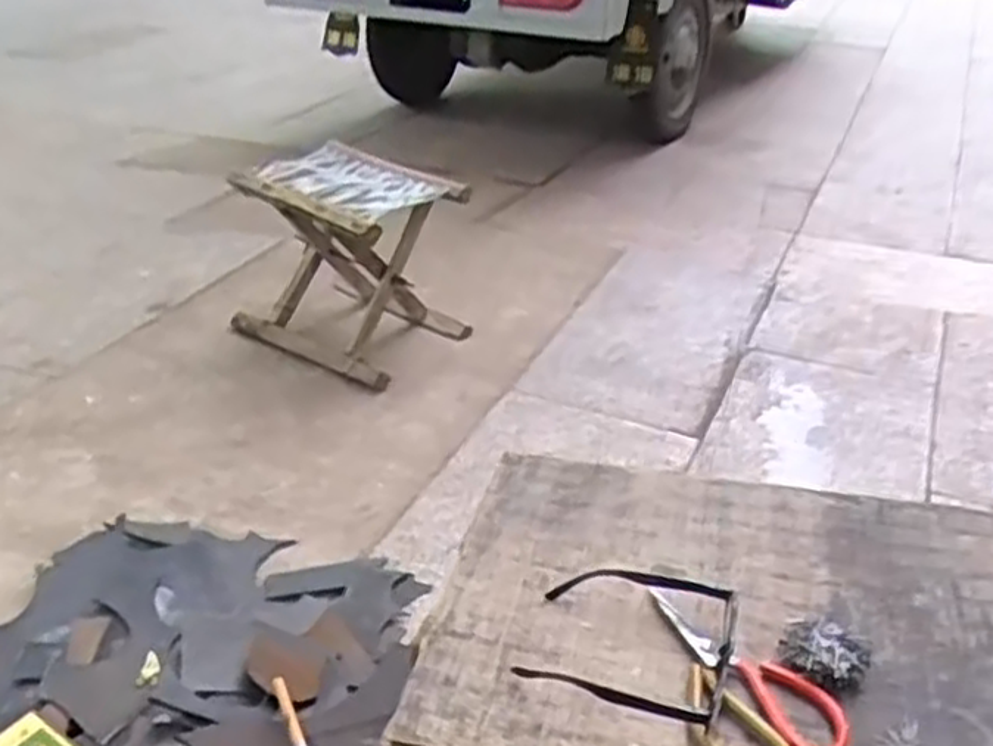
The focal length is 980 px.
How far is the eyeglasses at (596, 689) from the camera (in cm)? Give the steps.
Edges: (544, 598), (733, 654)
Physical span: about 14.4 cm
Span in pixels = sqrt((733 - 544)^2 + (654 - 598)^2) = 197 px
Depth = focal length * physical span / span in pixels = 980 * 14.4 / 197 = 71.6 cm
